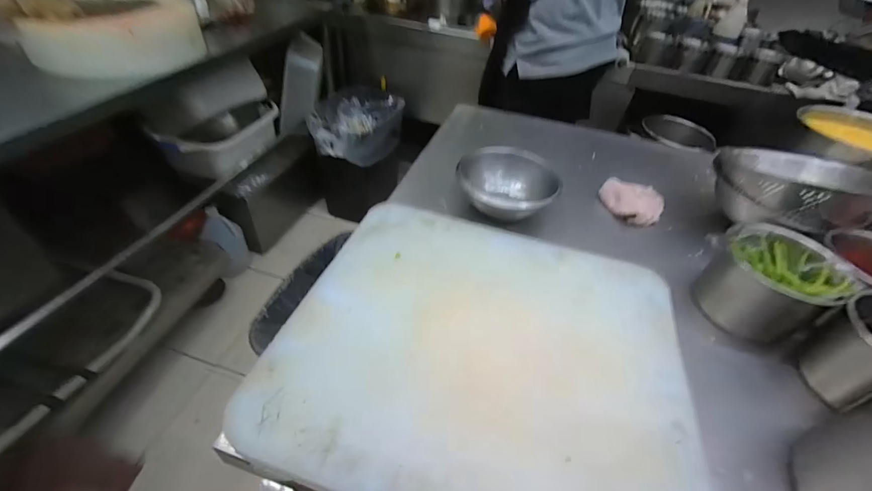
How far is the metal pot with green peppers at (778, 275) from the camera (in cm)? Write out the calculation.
Opposite edges: (690, 288), (866, 288)
Actual size: about 20.6 cm
Apparent size = 866 - 690 = 176 px
Focal length: about 370 px
Depth = focal length * actual size / apparent size = 370 * 20.6 / 176 = 43.3 cm
